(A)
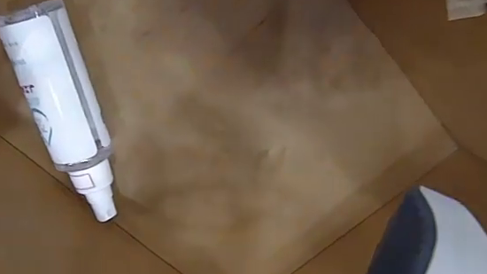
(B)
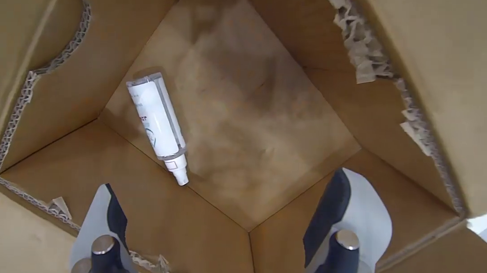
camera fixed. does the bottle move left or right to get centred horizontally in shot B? right
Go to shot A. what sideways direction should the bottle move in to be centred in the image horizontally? right
